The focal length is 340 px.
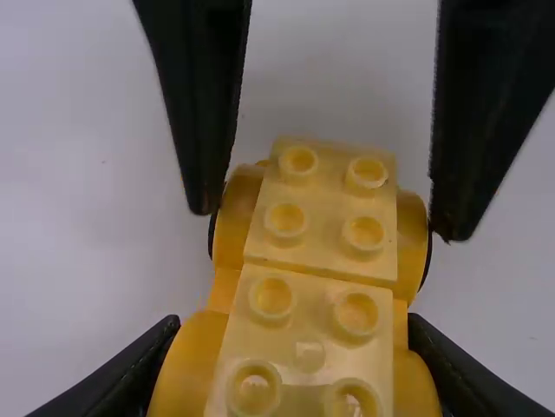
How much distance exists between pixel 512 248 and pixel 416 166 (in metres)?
0.046

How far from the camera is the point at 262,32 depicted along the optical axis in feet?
0.653

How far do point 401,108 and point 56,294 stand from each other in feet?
0.524

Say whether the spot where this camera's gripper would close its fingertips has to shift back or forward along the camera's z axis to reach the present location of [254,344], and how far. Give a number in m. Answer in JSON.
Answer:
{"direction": "back", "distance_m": 0.034}

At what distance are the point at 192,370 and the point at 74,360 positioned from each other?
56mm

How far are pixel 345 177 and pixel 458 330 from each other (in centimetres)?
6.4

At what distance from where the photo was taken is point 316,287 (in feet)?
0.220

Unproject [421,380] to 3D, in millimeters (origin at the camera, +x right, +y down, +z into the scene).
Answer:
(25, 31, 61)

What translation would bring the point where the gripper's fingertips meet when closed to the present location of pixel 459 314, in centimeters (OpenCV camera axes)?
(5.5, -0.2, 1.1)

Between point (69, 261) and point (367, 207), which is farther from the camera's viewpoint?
point (69, 261)

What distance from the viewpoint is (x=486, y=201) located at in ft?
0.231

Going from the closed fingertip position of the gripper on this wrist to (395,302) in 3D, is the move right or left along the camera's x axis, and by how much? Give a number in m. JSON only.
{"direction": "right", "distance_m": 0.026}

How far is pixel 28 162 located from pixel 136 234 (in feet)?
0.210

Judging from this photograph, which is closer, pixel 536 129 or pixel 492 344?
pixel 492 344

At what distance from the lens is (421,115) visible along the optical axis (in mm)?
160

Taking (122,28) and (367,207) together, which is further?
(122,28)

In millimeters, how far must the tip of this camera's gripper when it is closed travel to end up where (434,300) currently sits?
50

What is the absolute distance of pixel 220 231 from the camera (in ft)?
0.289

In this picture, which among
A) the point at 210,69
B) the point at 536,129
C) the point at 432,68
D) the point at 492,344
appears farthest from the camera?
the point at 432,68

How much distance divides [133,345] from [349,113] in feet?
0.431

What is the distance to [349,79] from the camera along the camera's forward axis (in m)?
0.175

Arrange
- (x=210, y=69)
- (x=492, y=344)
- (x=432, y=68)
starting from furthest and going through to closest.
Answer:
1. (x=432, y=68)
2. (x=492, y=344)
3. (x=210, y=69)

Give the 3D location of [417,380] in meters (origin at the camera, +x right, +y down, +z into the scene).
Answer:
(0.024, 0.030, 0.061)

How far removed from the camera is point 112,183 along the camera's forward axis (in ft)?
0.438

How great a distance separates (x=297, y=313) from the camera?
64mm

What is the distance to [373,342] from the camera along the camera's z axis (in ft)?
0.204

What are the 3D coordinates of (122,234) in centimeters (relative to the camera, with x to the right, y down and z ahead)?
(-5.8, 0.8, 12.1)
